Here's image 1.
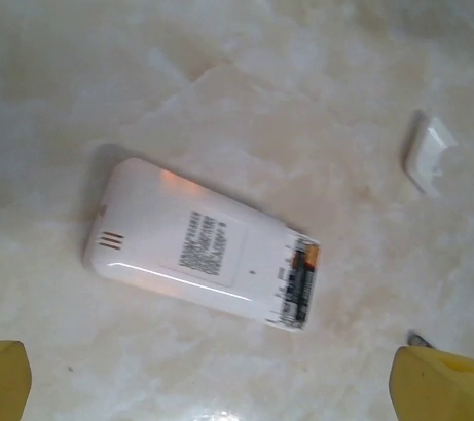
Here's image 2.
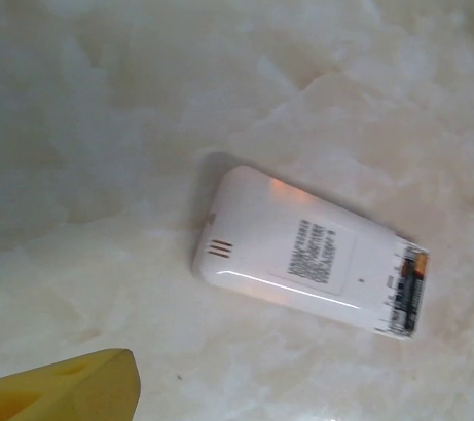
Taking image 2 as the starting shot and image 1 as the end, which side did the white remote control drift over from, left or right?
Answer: right
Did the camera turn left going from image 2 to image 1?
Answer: no
